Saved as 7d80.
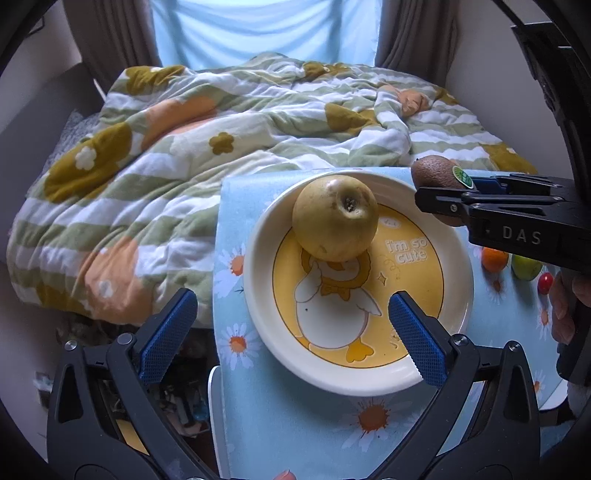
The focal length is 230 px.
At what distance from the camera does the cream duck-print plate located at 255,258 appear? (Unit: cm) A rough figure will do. 17
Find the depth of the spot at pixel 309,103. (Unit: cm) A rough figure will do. 60
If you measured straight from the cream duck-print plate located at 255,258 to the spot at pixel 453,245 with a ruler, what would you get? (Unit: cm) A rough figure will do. 18
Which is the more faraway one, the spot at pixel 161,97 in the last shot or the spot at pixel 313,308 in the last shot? spot at pixel 161,97 in the last shot
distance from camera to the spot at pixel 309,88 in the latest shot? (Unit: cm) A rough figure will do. 78
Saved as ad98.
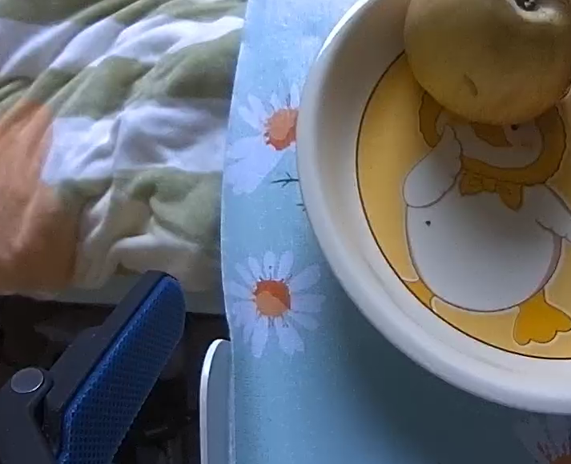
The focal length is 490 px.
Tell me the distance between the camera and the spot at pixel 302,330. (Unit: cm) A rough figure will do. 18
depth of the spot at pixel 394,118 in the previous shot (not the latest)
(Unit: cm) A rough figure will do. 56
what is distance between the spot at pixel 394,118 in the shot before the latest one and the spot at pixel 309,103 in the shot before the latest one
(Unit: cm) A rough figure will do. 25
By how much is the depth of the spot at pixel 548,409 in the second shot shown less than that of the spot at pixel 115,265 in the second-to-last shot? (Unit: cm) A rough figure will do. 27
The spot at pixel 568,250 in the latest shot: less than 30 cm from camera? Yes.
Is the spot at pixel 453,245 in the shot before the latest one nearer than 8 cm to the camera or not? No.
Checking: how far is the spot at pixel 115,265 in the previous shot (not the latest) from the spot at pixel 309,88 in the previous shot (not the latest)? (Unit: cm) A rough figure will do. 88
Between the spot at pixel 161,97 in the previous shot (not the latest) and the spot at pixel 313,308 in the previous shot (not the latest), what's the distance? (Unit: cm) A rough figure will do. 80
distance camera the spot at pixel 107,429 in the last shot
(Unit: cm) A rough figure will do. 8
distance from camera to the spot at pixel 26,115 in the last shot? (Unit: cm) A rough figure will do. 48
